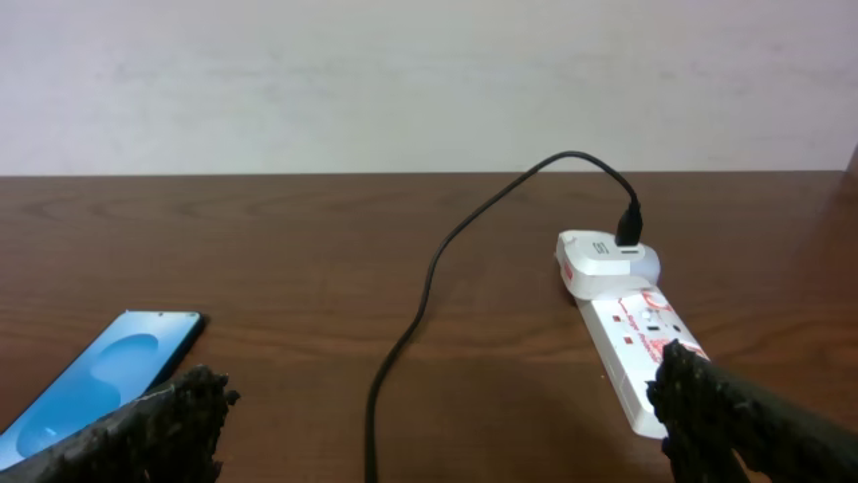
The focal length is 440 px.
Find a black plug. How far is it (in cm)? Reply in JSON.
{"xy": [630, 227], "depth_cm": 33.0}
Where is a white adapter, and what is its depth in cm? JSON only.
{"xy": [609, 273], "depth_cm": 32.2}
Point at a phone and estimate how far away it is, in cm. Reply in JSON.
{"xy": [129, 360], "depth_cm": 31.1}
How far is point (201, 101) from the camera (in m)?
0.568
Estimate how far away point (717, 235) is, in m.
0.457
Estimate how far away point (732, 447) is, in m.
0.072
